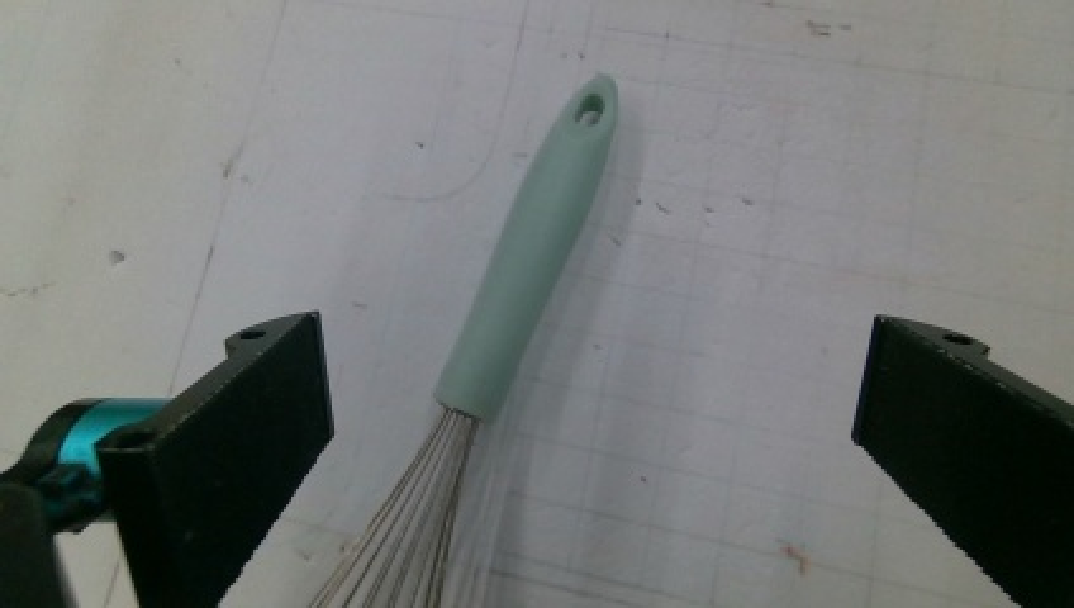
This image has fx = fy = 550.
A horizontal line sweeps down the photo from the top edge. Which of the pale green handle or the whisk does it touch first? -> the pale green handle
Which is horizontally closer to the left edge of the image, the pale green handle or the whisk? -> the whisk
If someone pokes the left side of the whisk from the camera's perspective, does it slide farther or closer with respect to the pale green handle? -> closer
